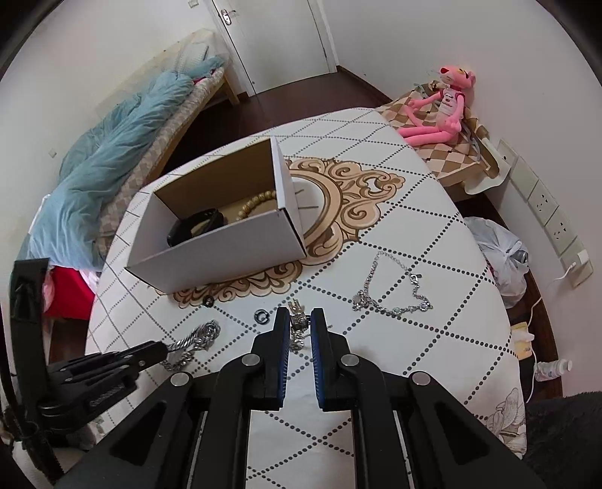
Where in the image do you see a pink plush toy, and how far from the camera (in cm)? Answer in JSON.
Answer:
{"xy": [440, 109], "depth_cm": 52.2}

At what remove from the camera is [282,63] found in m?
1.665

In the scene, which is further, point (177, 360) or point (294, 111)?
point (294, 111)

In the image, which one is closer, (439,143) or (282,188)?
(282,188)

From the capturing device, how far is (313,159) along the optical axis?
11.86 inches

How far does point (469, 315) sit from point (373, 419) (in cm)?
15.5

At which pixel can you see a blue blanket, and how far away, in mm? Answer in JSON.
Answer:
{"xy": [113, 158], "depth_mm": 481}

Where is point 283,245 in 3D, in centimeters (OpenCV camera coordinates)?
(-1.4, -0.9, 20.0)

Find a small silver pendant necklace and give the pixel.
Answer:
[297, 320]

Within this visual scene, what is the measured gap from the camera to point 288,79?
1.838m

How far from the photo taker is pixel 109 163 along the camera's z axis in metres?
0.466

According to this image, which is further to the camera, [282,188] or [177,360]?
[177,360]

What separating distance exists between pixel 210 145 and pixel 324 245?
1.636 metres

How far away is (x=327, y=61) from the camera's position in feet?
5.503

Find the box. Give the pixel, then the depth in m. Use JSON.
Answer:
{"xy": [226, 260], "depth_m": 0.204}

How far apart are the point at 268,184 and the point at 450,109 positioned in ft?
2.066

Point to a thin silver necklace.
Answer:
[391, 292]

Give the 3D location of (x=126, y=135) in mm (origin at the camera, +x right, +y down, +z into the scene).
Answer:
(-587, -408, 546)

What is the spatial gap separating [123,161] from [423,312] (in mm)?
798

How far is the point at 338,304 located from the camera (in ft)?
0.622

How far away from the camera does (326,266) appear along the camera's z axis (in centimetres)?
21.2

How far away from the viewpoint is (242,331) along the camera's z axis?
0.655 ft
